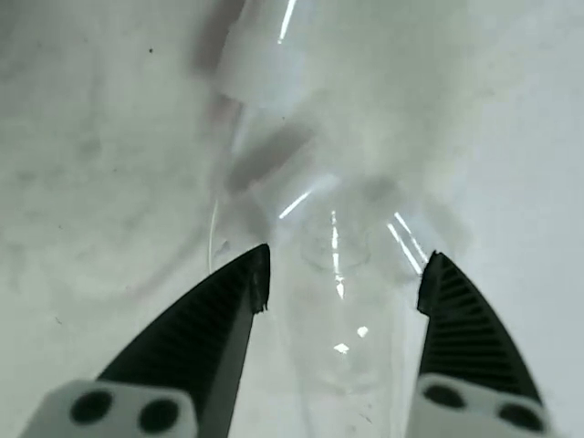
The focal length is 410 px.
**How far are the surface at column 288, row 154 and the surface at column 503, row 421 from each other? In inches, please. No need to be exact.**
4 in

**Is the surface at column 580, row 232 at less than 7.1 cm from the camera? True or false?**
false

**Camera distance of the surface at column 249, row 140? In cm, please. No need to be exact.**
14 cm

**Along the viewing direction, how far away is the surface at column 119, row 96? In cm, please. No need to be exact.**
14 cm

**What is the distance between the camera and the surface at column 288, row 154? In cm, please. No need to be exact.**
15 cm

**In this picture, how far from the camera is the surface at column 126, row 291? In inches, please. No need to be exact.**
7 in

